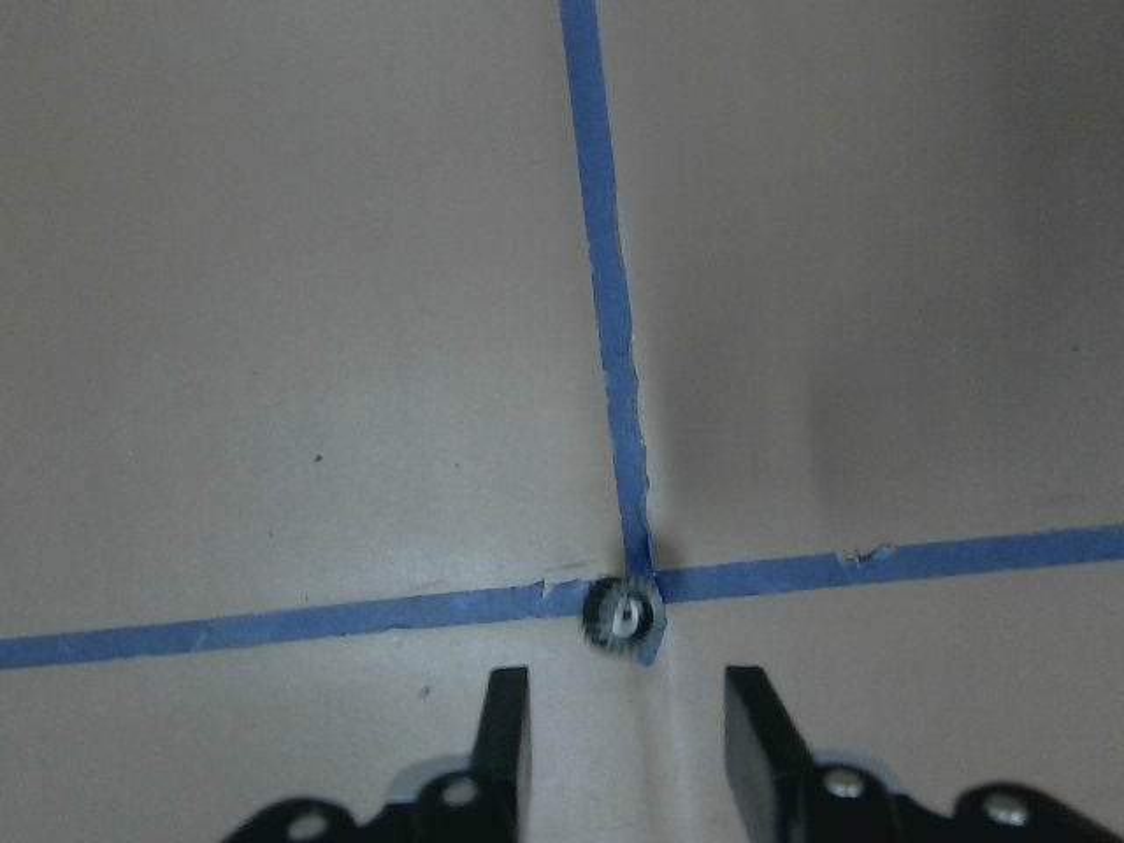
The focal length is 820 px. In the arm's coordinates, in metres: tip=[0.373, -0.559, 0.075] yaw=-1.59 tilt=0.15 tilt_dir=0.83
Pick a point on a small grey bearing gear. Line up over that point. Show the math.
Small grey bearing gear: at (622, 615)
Going straight down, the gripper lands at: (638, 615)
Gap right in the image ≈ -0.005 m
Gap up in the image ≈ 0.000 m
Image right, in the arm's axes = (cos(yaw), sin(yaw)) = (cos(-1.59), sin(-1.59)) = (-0.019, -1.000)
Image up, in the arm's axes = (-sin(yaw), cos(yaw)) = (1.000, -0.019)
Move = gap right × image right + gap up × image up = -0.005 × (-0.019, -1.000) + 0.000 × (1.000, -0.019) = (0.000, 0.005) m
Target = tip + move = (0.373, -0.559) + (0.000, 0.005) = (0.373, -0.554) m
Distance to move = √(0.000² + 0.005²) = 0.005 m
Lined up to begin with (within 0.02 m)? 0.005 < 0.02, so yes
